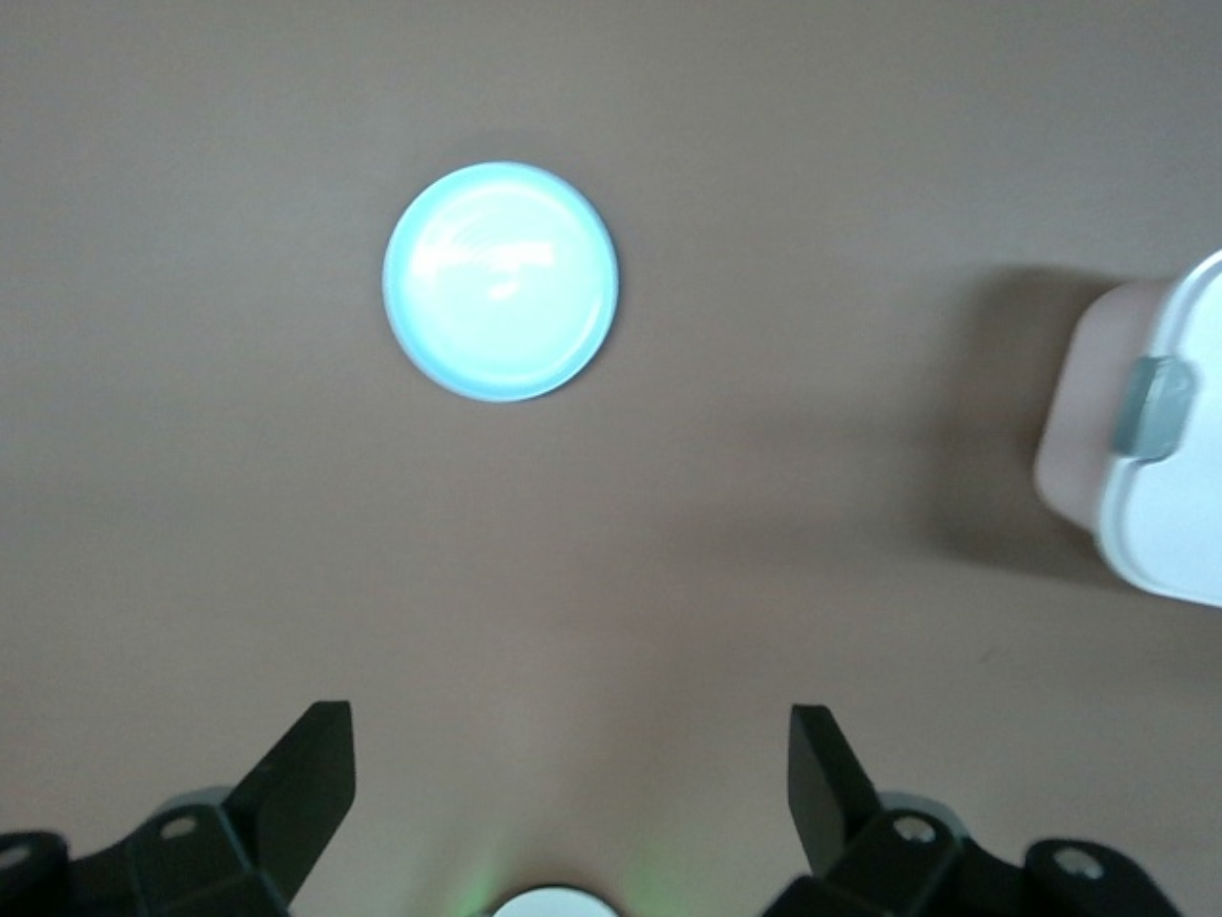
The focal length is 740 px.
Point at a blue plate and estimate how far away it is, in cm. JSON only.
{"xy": [503, 272], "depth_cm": 59.4}
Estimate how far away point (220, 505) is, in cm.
64.4
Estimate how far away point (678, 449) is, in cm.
62.9
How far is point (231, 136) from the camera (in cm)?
58.3
